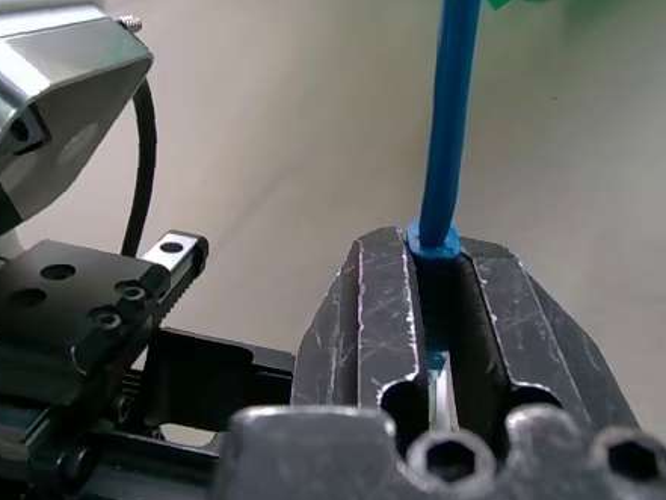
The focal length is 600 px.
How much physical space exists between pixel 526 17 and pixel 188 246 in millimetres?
128

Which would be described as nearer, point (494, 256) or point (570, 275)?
point (494, 256)

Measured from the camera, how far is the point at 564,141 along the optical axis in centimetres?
15.6

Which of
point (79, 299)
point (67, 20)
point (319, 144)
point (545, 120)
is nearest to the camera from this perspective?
point (67, 20)

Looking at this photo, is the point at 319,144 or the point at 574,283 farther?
the point at 319,144

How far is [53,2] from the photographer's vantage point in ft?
0.304

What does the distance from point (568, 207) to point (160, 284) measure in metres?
0.099

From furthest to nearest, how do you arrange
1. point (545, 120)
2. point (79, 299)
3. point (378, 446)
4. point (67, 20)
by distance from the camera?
1. point (545, 120)
2. point (79, 299)
3. point (67, 20)
4. point (378, 446)

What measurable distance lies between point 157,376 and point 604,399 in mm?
104

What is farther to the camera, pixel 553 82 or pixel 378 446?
pixel 553 82

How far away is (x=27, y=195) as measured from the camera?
0.353 feet

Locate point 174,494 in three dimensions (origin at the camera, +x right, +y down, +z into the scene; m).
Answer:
(-0.026, 0.040, 0.101)

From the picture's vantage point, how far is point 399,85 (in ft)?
0.702

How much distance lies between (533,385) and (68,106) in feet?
0.250

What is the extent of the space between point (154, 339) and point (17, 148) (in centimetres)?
5.6

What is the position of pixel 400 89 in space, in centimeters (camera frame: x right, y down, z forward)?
(2.5, -5.7, 21.2)

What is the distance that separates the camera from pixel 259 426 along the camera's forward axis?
4.9 centimetres

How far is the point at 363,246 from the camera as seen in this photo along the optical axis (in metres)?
0.085

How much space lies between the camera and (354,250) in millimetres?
86

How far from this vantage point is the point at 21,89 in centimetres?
8.0

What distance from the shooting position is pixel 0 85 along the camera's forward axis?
0.079 m

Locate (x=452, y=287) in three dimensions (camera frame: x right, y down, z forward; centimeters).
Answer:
(1.7, 0.5, 8.6)

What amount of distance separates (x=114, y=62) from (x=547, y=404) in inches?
3.10
